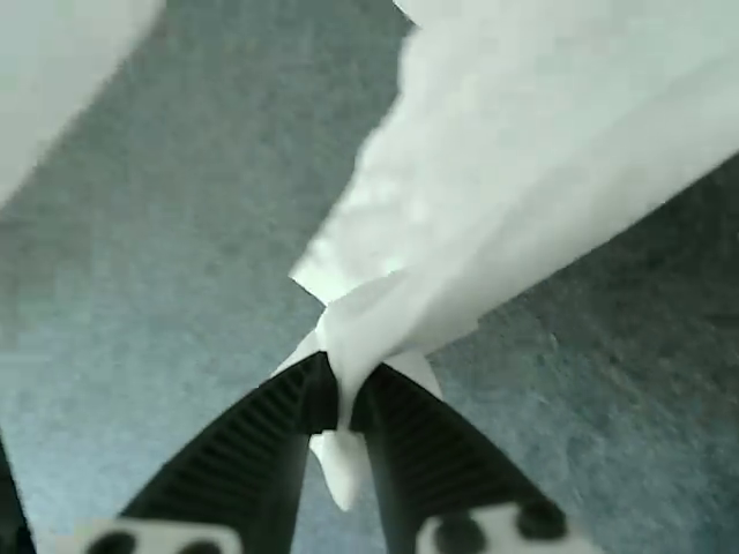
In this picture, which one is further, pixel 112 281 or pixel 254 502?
pixel 112 281

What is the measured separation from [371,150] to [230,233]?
12.0cm

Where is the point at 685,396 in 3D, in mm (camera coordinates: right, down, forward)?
(150, 56, 248)

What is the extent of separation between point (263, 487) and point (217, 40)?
1.198 feet

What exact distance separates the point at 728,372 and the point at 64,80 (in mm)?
499

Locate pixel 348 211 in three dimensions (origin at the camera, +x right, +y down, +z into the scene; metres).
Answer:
(-0.012, -0.041, 0.326)

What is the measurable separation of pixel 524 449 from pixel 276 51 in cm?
29.4

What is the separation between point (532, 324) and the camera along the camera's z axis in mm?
279

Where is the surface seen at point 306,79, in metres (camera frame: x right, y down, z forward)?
(-0.040, -0.131, 0.344)

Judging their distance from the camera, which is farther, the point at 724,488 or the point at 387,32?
the point at 387,32

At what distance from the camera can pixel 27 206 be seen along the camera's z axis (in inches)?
18.50

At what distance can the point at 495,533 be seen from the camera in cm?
7.5

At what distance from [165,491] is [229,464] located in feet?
0.037

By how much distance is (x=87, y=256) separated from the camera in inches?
17.04

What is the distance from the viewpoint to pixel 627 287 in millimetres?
260

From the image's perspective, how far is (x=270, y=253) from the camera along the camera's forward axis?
1.161ft

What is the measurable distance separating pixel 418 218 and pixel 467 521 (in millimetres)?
215

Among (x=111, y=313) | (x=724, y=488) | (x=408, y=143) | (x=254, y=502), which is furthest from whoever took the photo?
(x=111, y=313)

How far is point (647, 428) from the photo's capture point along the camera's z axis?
0.254 meters

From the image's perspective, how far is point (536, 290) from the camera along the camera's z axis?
0.279 m

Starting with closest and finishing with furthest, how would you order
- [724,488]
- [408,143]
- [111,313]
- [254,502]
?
[254,502], [724,488], [408,143], [111,313]

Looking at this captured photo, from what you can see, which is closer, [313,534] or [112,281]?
[313,534]

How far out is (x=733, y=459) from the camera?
0.238 metres
